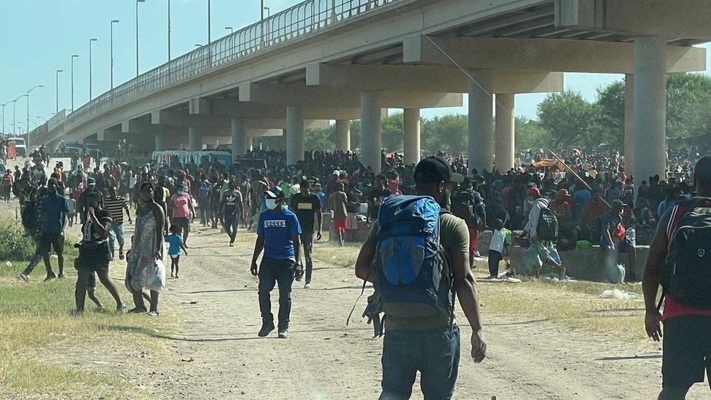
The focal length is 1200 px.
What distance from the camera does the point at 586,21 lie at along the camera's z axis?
29344 mm

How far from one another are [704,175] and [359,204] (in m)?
24.6

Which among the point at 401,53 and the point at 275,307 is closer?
the point at 275,307

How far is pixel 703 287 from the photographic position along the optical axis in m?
5.71

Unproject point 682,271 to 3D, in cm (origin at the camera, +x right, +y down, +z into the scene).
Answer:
(157, 34, 575)

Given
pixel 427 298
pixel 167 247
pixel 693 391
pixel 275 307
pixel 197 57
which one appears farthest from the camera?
pixel 197 57

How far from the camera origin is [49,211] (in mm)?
17797

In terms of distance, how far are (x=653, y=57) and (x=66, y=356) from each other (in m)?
24.5

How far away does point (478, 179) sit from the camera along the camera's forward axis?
30.5 m

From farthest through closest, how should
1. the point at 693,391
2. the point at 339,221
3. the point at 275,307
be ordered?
the point at 339,221 → the point at 275,307 → the point at 693,391

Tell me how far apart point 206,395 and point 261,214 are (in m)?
3.63

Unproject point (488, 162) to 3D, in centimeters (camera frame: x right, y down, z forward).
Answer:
(464, -130, 4178)

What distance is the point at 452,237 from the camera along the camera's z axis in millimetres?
5742

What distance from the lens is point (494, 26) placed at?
36.7 m

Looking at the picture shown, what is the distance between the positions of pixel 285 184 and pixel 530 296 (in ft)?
45.0

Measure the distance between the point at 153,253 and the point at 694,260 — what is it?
836 centimetres

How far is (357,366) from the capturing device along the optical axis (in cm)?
1040

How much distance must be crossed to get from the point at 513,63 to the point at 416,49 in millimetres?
3680

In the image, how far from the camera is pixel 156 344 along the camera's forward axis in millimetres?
11531

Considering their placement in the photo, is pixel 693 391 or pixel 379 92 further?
pixel 379 92

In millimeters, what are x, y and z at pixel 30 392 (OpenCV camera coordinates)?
(-2353, 1391, 8664)

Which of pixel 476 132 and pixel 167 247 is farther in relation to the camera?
pixel 476 132

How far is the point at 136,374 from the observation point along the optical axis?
9.88 m
